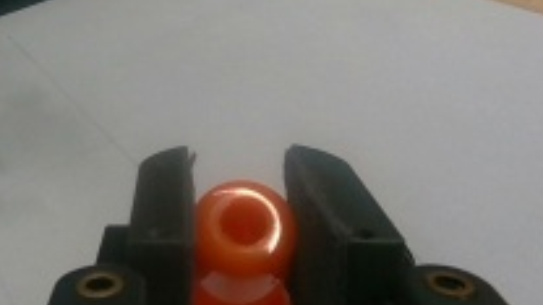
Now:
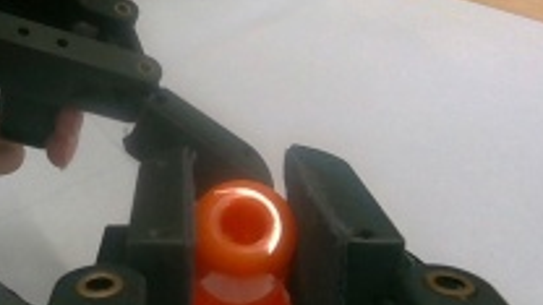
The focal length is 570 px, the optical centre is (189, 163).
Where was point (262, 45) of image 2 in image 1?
[240, 29]
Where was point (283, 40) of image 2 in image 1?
[260, 24]
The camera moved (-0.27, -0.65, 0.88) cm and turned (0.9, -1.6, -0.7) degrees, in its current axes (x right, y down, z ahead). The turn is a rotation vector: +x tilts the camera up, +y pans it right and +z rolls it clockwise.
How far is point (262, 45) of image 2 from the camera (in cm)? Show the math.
In image 1: (240, 29)
Lens distortion: small
With the camera's turn undone = (240, 29) rotated by (-0.9, 1.6, 0.7) degrees = (257, 39)
Shift in y = 39 - 45 = -6 px, too small to triangulate
Estimated depth: about 42.5 cm
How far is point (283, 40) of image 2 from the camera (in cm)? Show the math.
In image 1: (260, 24)
Lens distortion: small
With the camera's turn undone = (260, 24) rotated by (-0.9, 1.6, 0.7) degrees = (278, 34)
Shift in y = 34 - 40 = -6 px, too small to triangulate
Estimated depth: about 42.7 cm
